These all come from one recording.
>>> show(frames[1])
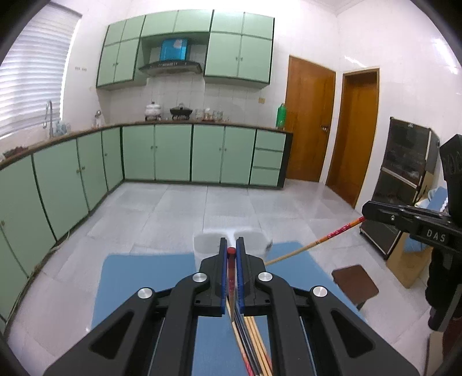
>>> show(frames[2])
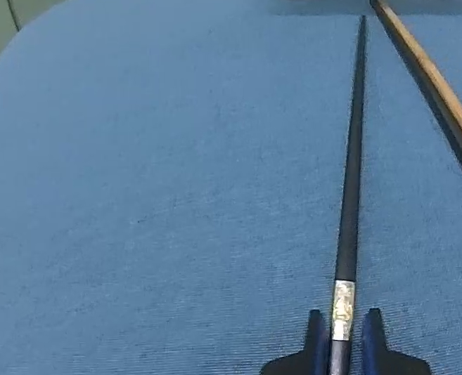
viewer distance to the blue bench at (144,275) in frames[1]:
35.5 cm.
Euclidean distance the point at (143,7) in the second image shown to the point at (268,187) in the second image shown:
23.7 cm.
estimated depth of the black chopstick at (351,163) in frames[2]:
16.4 cm.
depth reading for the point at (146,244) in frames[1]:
113.3 cm.
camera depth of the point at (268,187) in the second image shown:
16.6 cm.
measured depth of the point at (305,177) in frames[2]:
16.7 cm.
